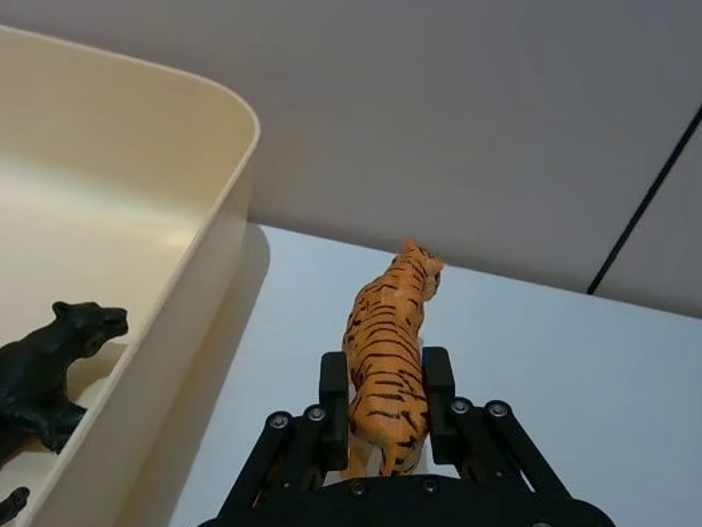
estimated 3D distance, the spot at pixel (554, 46) to the spot at pixel (347, 311): 154 mm
camera-to-spot at pixel (511, 364) distance: 257 mm
the spot at pixel (554, 46) depth value: 222 mm
est. distance the spot at pixel (87, 11) to the spot at pixel (653, 42): 251 mm
measured depth of the spot at pixel (653, 42): 217 mm
the spot at pixel (87, 11) depth (from camera): 240 mm
the spot at pixel (347, 311) depth estimate: 264 mm
the spot at pixel (363, 502) camera range: 115 mm
